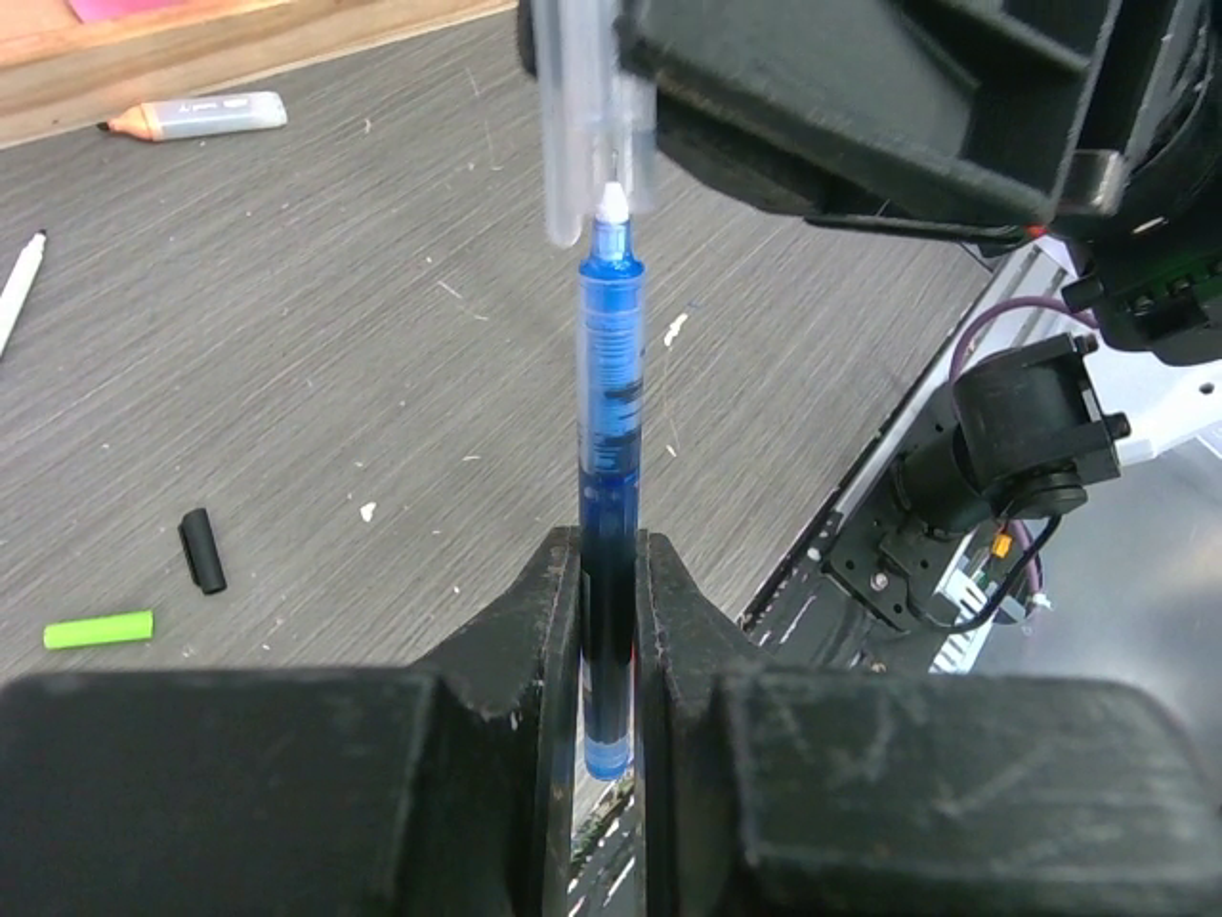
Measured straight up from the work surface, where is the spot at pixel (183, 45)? 1.5 inches.
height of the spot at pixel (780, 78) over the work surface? 13.3 inches.
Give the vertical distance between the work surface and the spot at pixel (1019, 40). 13.5 inches.
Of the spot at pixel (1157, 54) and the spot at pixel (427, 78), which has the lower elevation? The spot at pixel (427, 78).
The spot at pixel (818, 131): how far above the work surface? 13.2 inches.
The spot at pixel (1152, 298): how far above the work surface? 10.6 inches.
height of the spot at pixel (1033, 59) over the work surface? 13.4 inches.
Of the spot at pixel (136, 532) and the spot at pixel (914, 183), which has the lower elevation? The spot at pixel (136, 532).
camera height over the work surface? 15.6 inches.
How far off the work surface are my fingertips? 10.1 inches.
